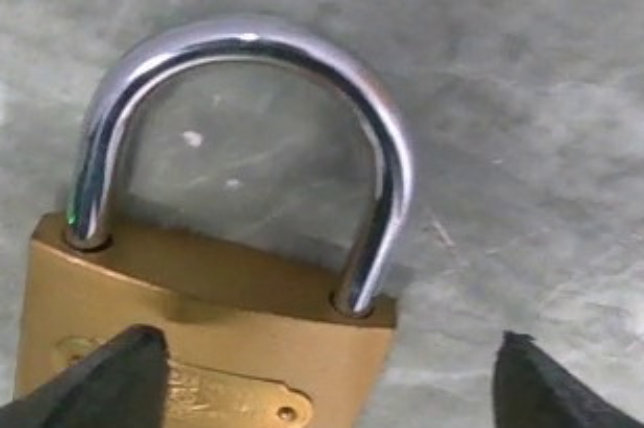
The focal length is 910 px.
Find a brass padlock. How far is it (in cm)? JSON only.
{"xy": [279, 326], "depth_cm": 16.3}
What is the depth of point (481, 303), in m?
0.18
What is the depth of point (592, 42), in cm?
14.6
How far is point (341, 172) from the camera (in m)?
0.16
